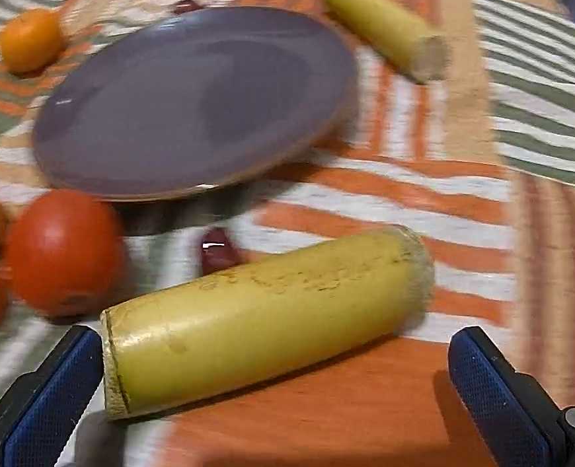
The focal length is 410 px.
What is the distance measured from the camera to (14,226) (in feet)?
0.44

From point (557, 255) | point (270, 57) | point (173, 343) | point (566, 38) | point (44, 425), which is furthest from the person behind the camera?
point (566, 38)

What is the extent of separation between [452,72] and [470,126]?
0.163 ft

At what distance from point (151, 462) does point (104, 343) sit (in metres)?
0.04

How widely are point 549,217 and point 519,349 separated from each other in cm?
7.3

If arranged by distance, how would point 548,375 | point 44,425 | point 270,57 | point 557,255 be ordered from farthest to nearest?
point 270,57
point 557,255
point 548,375
point 44,425

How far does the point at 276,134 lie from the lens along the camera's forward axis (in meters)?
0.19

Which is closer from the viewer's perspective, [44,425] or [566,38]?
[44,425]

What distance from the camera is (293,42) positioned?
9.42 inches

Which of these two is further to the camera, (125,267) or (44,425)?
(125,267)

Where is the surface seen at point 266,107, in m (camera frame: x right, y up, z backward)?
(-0.011, 0.067, -0.212)

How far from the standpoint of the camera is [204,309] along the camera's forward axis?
0.12 meters

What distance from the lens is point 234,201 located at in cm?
17.9

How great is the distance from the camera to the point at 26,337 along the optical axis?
5.40 inches

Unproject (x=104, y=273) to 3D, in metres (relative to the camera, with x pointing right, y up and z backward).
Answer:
(-0.068, -0.015, -0.142)

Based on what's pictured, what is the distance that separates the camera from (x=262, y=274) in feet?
0.41

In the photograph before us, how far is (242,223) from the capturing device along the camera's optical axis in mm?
172

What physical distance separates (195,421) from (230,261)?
2.52 inches

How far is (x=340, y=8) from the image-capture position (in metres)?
0.26

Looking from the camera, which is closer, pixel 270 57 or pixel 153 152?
pixel 153 152

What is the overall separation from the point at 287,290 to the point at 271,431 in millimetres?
45

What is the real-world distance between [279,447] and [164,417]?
0.120 ft

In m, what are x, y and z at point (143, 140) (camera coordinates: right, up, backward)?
(-0.077, 0.050, -0.207)
